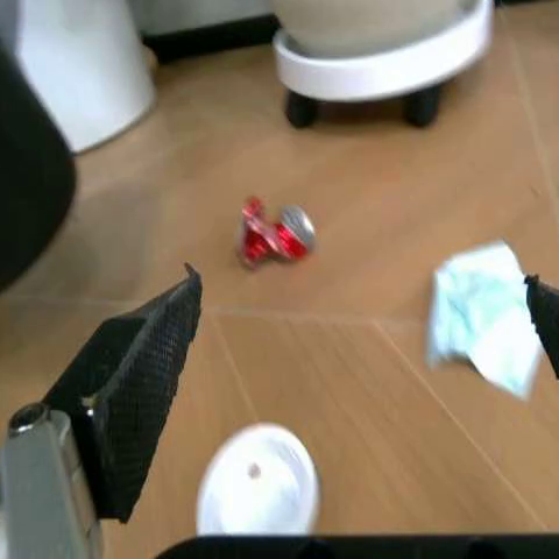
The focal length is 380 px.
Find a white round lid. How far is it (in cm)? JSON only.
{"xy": [260, 495], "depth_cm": 30.9}
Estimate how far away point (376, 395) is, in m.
0.355
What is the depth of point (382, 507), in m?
0.295
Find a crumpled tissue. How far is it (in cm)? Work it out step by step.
Pixel: (483, 316)
Edges: (480, 373), (497, 243)
Span in the image = sqrt((497 - 480)^2 + (373 - 243)^2) = 131 px
True span: about 13.3 cm
Depth = focal length * true span / span in the image = 380 * 13.3 / 131 = 38.6 cm
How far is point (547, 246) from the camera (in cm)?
42.7
